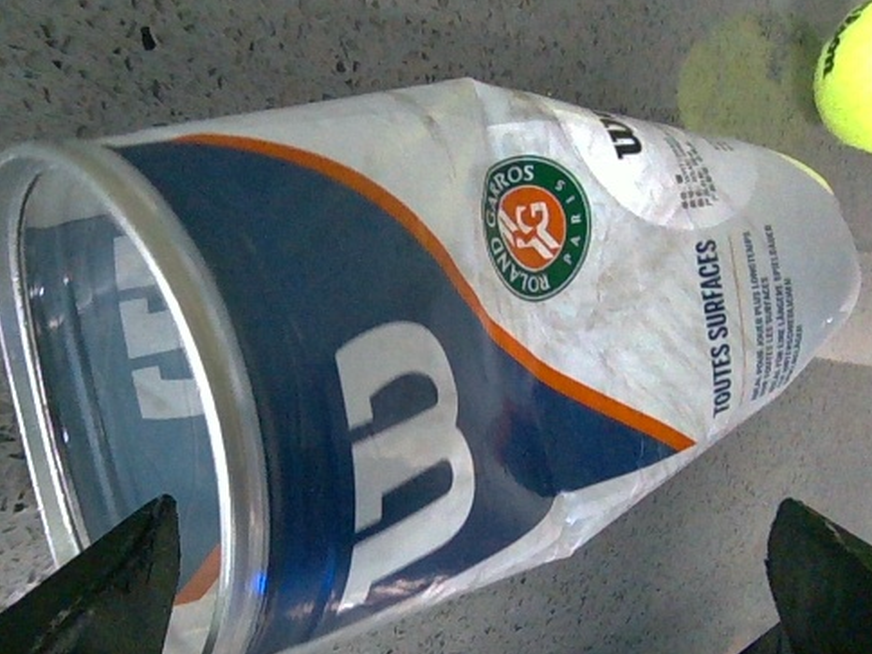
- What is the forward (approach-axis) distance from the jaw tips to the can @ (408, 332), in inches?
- around 0.6 inches
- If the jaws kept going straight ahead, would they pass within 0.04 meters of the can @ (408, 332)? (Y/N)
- Y
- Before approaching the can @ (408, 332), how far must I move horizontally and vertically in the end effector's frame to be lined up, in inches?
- 0.3 inches to the left / 0.9 inches up
